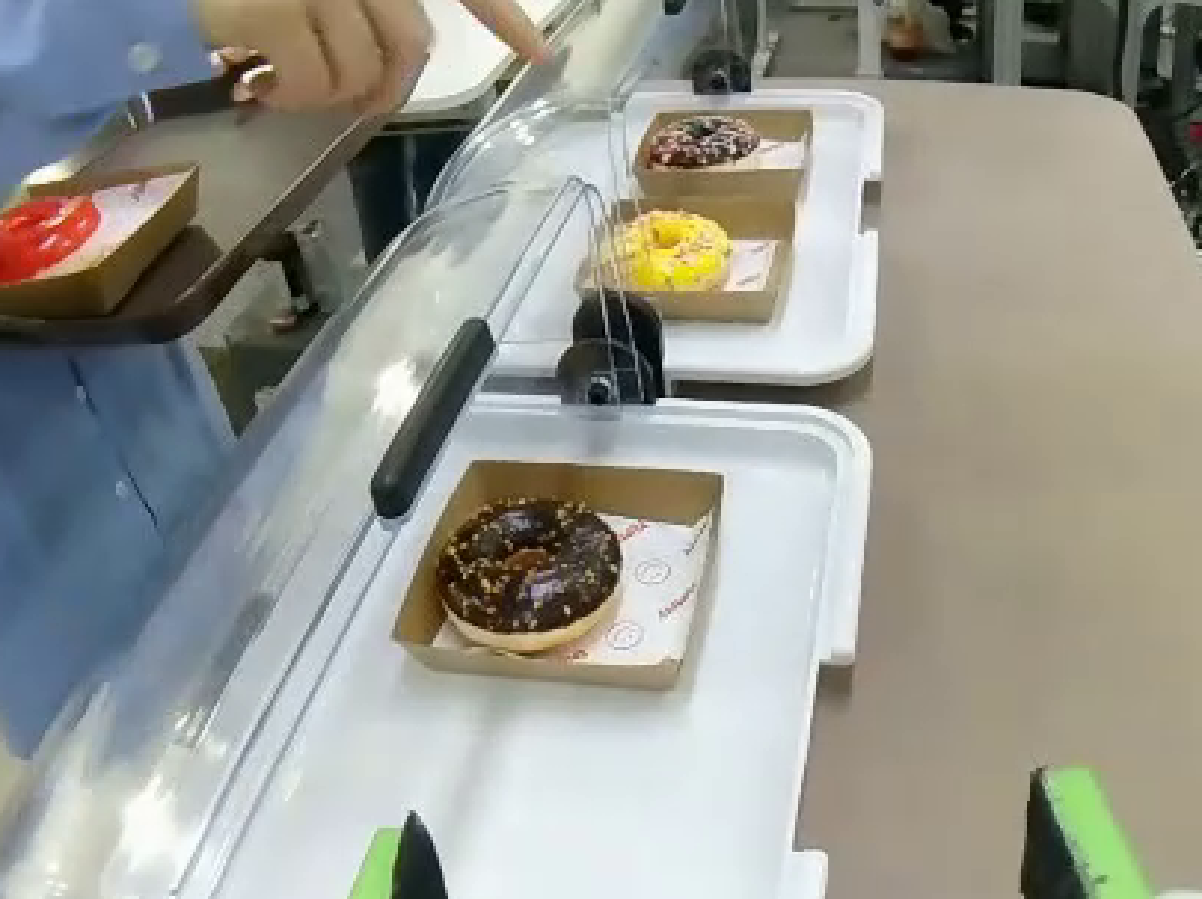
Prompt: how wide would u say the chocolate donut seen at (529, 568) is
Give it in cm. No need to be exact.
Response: approximately 9 centimetres

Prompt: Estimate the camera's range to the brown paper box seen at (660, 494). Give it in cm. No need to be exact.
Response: approximately 57 centimetres

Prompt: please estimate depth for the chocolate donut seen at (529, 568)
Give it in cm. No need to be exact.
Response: approximately 52 centimetres

